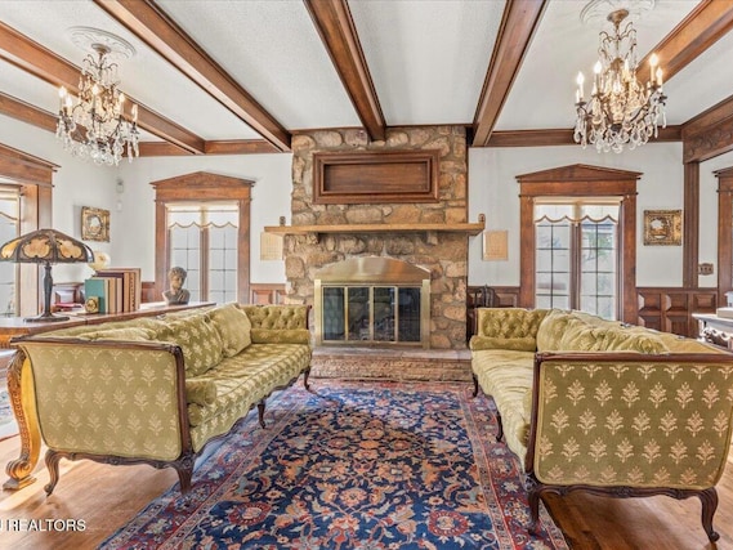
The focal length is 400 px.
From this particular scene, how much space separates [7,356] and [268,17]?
420 centimetres

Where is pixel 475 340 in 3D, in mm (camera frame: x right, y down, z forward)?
(969, 579, 3467)

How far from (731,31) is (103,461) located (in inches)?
188

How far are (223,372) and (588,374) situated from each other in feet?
7.24

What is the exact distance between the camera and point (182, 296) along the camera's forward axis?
3.67 metres

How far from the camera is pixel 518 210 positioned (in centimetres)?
498

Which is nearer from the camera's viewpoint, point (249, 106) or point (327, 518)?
point (327, 518)

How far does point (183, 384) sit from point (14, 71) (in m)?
3.51

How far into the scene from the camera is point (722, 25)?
8.12 ft

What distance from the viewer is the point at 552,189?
4906 mm

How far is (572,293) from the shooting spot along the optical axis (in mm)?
5068

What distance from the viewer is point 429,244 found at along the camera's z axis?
476 centimetres

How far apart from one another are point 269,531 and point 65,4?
3.29 metres

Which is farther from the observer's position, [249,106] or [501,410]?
[249,106]

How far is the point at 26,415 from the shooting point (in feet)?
7.40

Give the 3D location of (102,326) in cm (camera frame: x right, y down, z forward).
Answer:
(-156, 31, 242)

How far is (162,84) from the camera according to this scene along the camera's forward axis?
3727 millimetres

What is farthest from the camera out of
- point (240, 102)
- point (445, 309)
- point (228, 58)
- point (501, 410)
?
point (445, 309)

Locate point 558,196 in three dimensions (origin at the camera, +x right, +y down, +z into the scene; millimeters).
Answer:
(2422, -989, 4914)

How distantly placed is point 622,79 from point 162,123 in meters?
4.51

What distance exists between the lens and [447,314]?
477cm

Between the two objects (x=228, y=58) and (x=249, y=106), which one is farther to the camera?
(x=249, y=106)

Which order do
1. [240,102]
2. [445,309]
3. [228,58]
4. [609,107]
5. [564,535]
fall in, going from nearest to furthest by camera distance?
[564,535], [609,107], [228,58], [240,102], [445,309]
